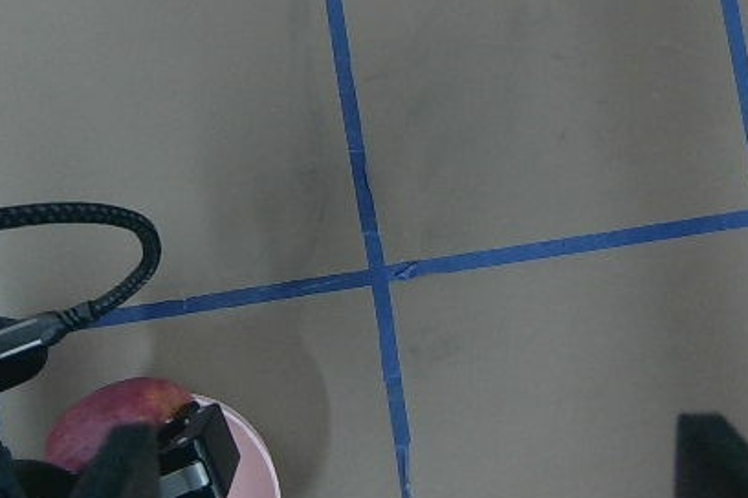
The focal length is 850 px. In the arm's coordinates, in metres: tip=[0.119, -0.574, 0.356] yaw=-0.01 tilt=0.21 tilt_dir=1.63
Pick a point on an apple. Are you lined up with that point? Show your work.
Apple: pixel (138, 400)
Where the gripper would land: (385, 289)
Error right in the image ≈ -0.116 m
Error up in the image ≈ -0.038 m
Image right, in the arm's axes = (cos(yaw), sin(yaw)) = (cos(-0.01), sin(-0.01)) = (1.000, -0.010)
Image up, in the arm's axes = (-sin(yaw), cos(yaw)) = (0.010, 1.000)
Move = error right × image right + error up × image up = -0.116 × (1.000, -0.010) + (-0.038) × (0.010, 1.000) = (-0.116, -0.037) m
Goal = tip + move = (0.119, -0.574) + (-0.116, -0.037) = (0.003, -0.611) m
Distance to move = √((-0.116)² + (-0.037)²) = 0.122 m
Lined up (within 0.02 m)? 0.122 ≥ 0.02, so no
